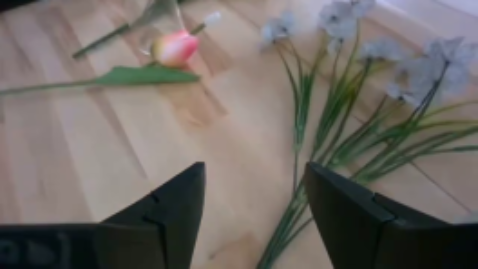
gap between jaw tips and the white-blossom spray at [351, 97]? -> 6.3 in.
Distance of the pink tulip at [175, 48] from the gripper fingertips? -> Roughly 6.8 in.
